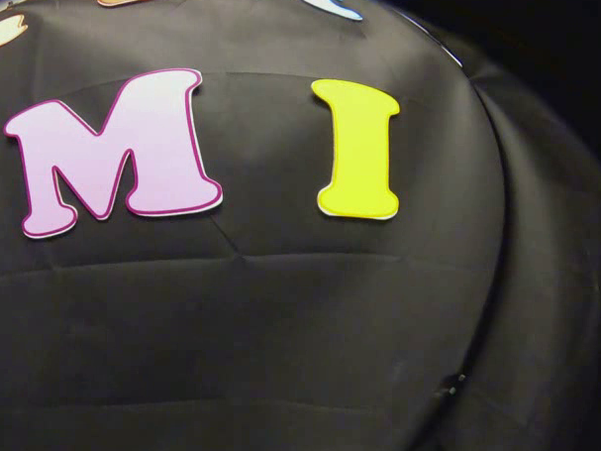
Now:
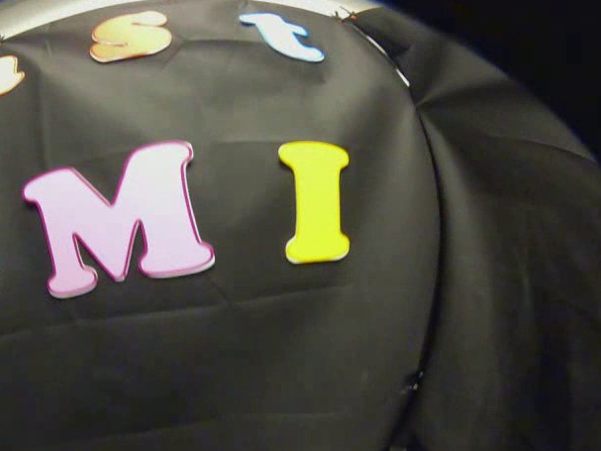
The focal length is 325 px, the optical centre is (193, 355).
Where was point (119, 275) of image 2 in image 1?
[102, 213]
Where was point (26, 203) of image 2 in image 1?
[7, 139]
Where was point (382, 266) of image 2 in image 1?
[436, 241]
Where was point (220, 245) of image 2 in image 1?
[230, 182]
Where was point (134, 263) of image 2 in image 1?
[121, 199]
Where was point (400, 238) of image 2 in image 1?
[455, 206]
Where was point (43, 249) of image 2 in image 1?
[20, 186]
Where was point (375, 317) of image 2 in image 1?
[419, 297]
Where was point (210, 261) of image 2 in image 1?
[216, 200]
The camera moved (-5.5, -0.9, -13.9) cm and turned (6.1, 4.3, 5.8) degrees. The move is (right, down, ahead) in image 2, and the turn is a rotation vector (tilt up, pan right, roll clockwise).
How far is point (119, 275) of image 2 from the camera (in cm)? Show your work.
Same point in image 1: (102, 213)
Lens distortion: too large to triangulate
Estimated depth ≈ 62.0 cm
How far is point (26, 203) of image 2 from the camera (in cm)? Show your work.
Same point in image 1: (7, 139)
Lens distortion: too large to triangulate
Estimated depth ≈ 53.2 cm
